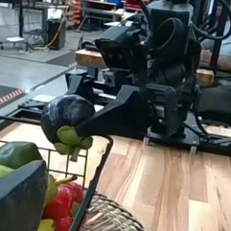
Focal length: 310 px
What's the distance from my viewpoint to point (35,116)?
75.8 cm
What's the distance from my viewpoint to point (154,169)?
59.2 cm
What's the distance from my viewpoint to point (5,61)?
455.8 cm
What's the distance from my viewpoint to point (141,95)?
40.0 cm
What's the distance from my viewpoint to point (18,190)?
8.3 cm
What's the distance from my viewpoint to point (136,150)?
66.5 cm
